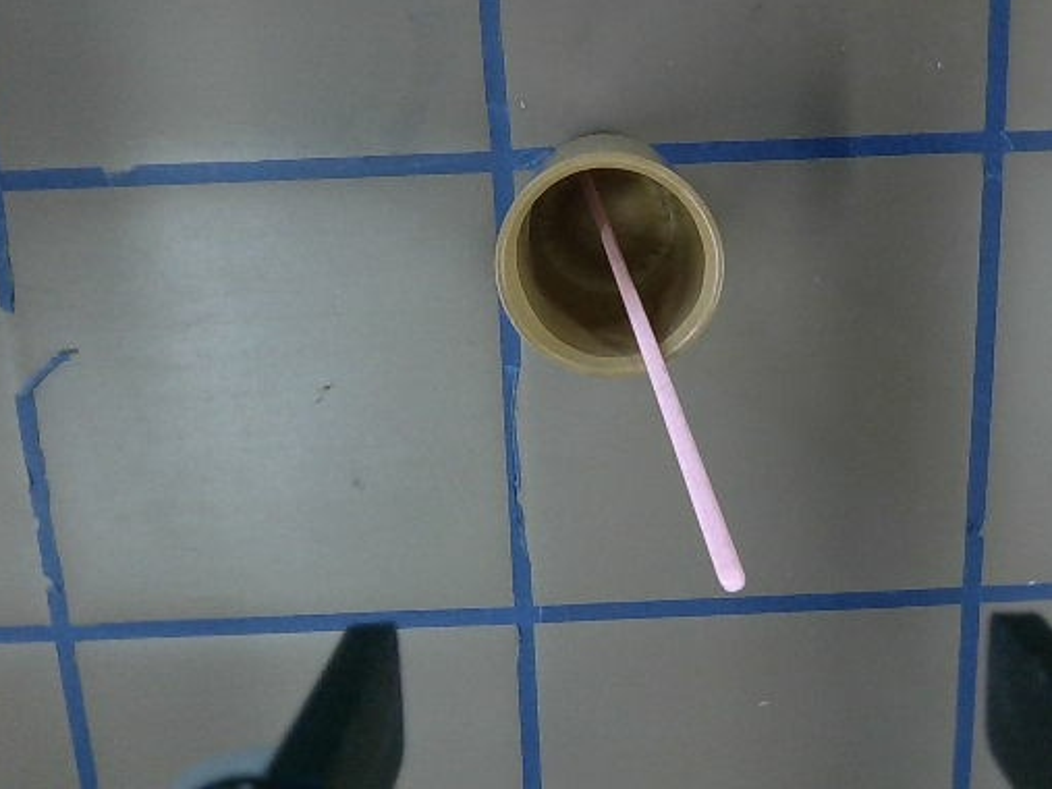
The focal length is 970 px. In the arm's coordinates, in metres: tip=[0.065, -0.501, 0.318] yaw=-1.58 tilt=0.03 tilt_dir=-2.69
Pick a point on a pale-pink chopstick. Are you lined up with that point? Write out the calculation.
Pale-pink chopstick: at (710, 520)
Spot straight below the gripper: (641, 369)
Offset right in the picture: about 0.015 m
Offset up in the picture: about -0.022 m
Picture right, in the arm's axes = (cos(yaw), sin(yaw)) = (cos(-1.58), sin(-1.58)) = (-0.009, -1.000)
Picture up, in the arm's axes = (-sin(yaw), cos(yaw)) = (1.000, -0.009)
Move = offset right * picture right + offset up * picture up = 0.015 * (-0.009, -1.000) + (-0.022) * (1.000, -0.009) = (-0.022, -0.015) m
New position = tip + move = (0.065, -0.501) + (-0.022, -0.015) = (0.043, -0.516) m
Distance to move = sqrt((-0.022)^2 + (-0.015)^2) = 0.027 m
Lined up (within 0.02 m)? 0.027 >= 0.02, so no
